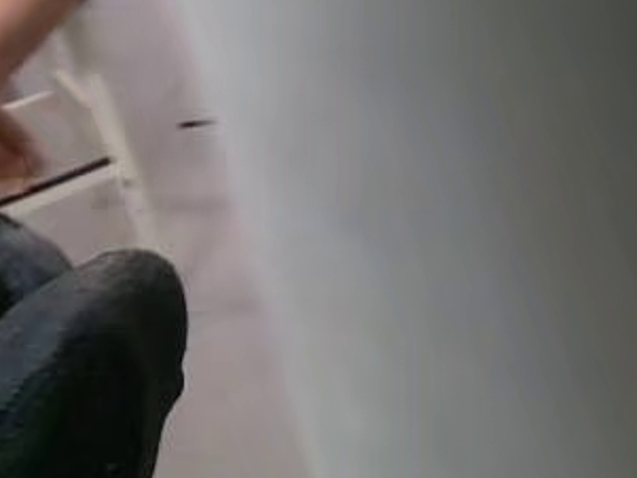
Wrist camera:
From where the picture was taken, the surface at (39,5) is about 37.2 inches away.
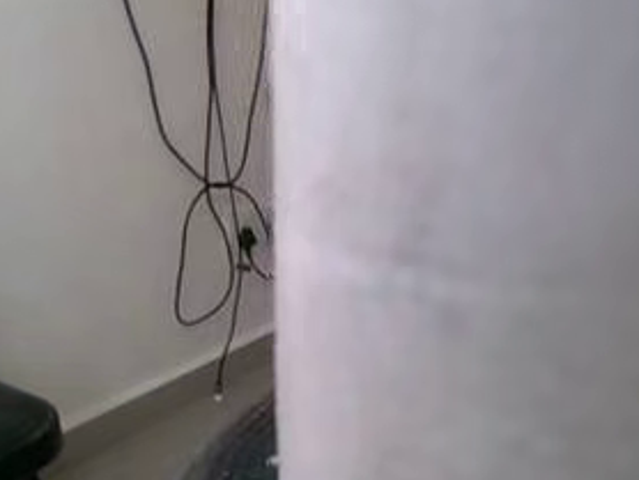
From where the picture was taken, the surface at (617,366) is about 2.1 inches away.
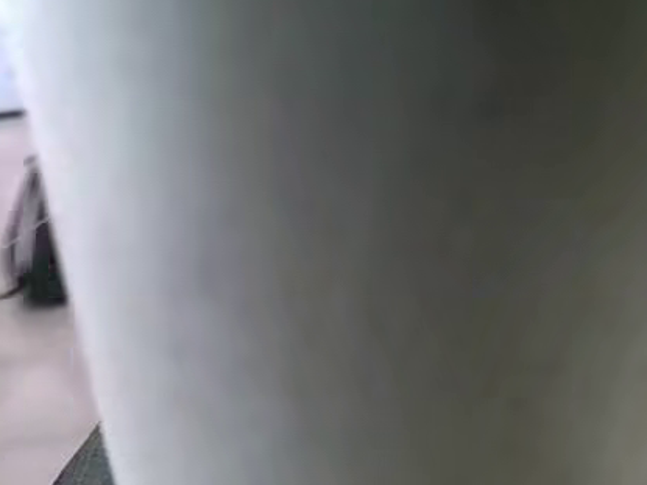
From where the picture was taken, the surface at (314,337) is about 2.1 inches away.
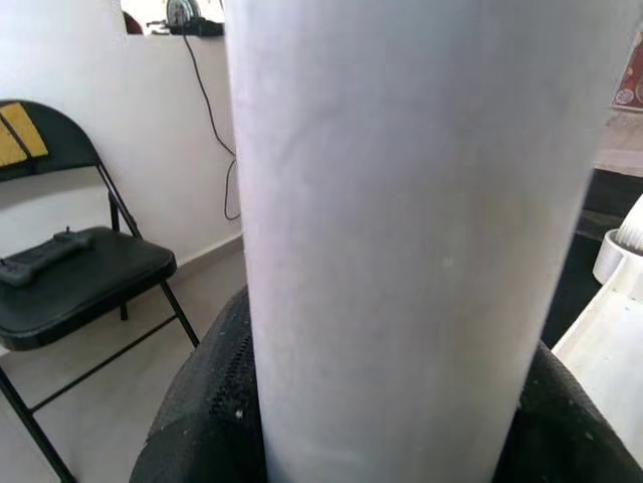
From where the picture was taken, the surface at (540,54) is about 1.8 inches away.
